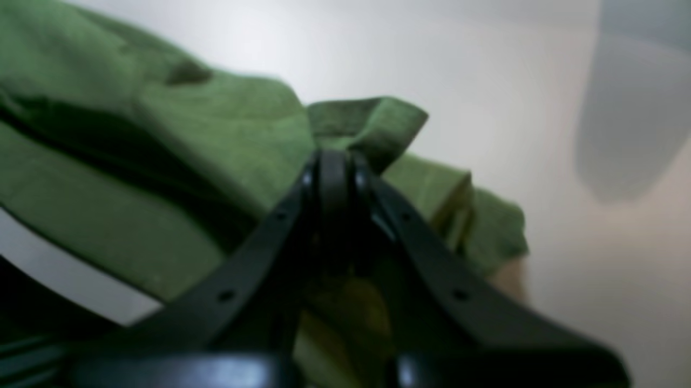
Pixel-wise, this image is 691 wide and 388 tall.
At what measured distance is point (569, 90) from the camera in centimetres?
24.6

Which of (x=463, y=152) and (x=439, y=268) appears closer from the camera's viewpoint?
(x=439, y=268)

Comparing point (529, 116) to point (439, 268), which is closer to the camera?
point (439, 268)

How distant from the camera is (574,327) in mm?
208

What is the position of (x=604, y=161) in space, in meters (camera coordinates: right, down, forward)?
(0.206, -0.026, 0.235)

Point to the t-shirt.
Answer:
(216, 123)

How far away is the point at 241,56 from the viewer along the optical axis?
22.6 cm

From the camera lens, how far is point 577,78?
249mm

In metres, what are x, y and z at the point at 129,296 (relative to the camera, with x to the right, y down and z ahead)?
(-0.133, 0.062, 0.180)

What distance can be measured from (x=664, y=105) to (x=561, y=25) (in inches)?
4.45

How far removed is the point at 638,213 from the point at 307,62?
28.5cm

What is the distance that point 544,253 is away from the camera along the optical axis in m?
0.216

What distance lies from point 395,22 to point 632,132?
21.8 centimetres

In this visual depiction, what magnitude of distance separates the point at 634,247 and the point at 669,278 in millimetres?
35

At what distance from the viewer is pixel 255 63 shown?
225 millimetres

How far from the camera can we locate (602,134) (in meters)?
0.240

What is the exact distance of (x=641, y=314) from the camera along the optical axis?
213 millimetres
